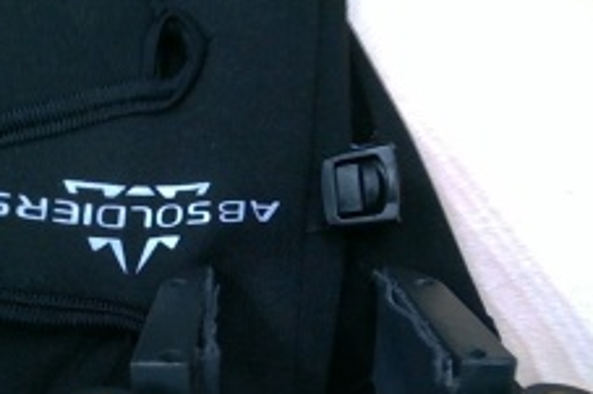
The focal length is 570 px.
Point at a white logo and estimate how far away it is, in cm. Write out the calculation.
Pixel: (108, 207)
Opposite edges: (127, 272), (129, 186)
Apparent span = sqrt((129 - 127)^2 + (272 - 186)^2) = 86 px
True span: about 1.5 cm
Distance = focal length * true span / apparent span = 570 * 1.5 / 86 = 9.9 cm
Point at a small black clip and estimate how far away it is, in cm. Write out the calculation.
Pixel: (361, 189)
Opposite edges: (322, 185), (398, 185)
Apparent span = 398 - 322 = 76 px
True span: about 1.2 cm
Distance = focal length * true span / apparent span = 570 * 1.2 / 76 = 9.0 cm
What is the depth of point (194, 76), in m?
0.099
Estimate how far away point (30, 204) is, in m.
0.095
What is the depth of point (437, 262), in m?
0.107
